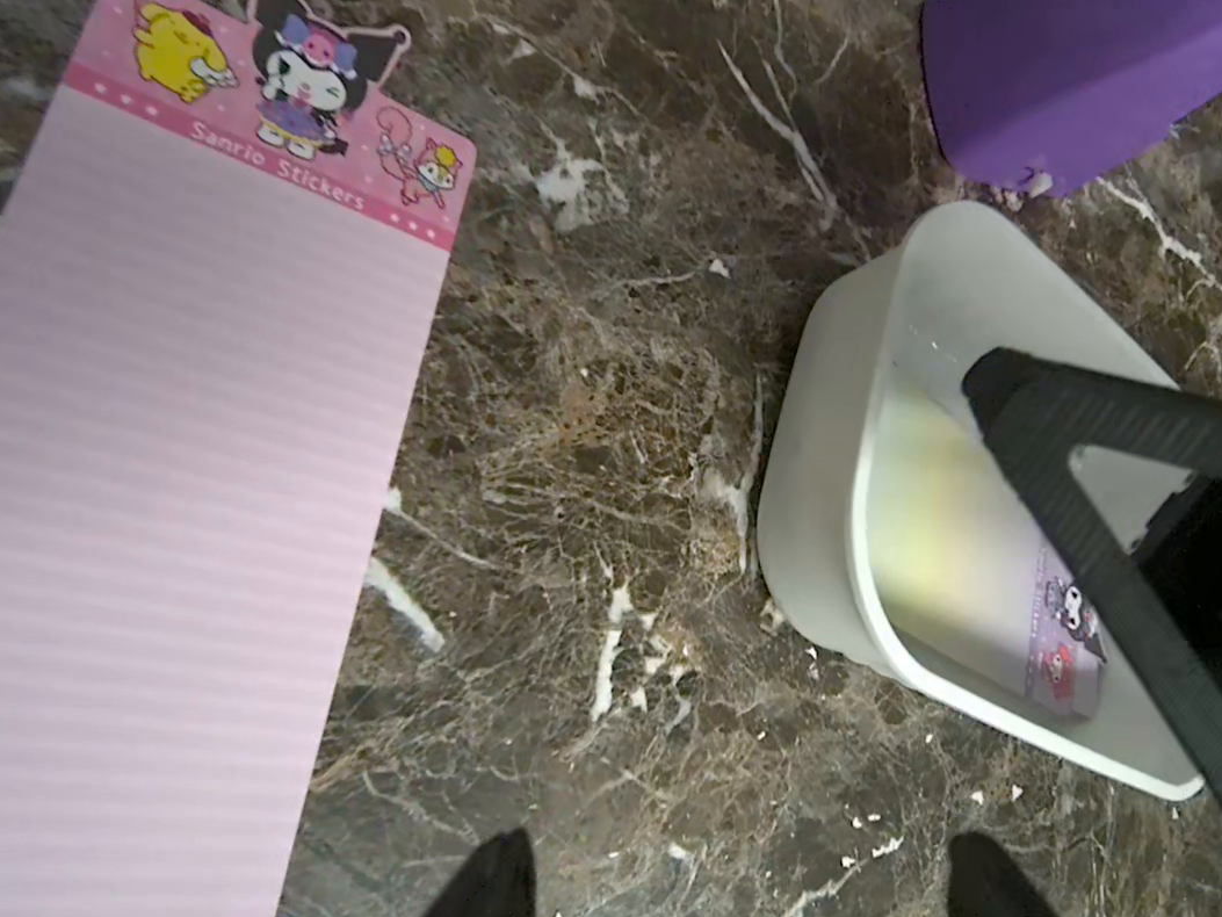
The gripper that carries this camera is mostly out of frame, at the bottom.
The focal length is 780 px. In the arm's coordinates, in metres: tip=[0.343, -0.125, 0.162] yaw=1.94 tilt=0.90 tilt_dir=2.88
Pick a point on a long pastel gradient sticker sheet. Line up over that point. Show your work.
Long pastel gradient sticker sheet: pixel (41, 757)
Going straight down, the gripper lands at: (398, 724)
Error right in the picture ≈ -0.074 m
Error up in the picture ≈ -0.002 m
Picture right, in the arm's axes = (cos(yaw), sin(yaw)) = (cos(1.94), sin(1.94)) = (-0.361, 0.933)
Picture up, in the arm's axes = (-sin(yaw), cos(yaw)) = (-0.933, -0.361)
Move = error right * picture right + error up * picture up = -0.074 * (-0.361, 0.933) + (-0.002) * (-0.933, -0.361) = (0.029, -0.068) m
New position = tip + move = (0.343, -0.125) + (0.029, -0.068) = (0.372, -0.193) m
Length of the move = sqrt(0.029^2 + (-0.068)^2) = 0.074 m
Lined up to begin with (within 0.02 m)? 0.074 >= 0.02, so no
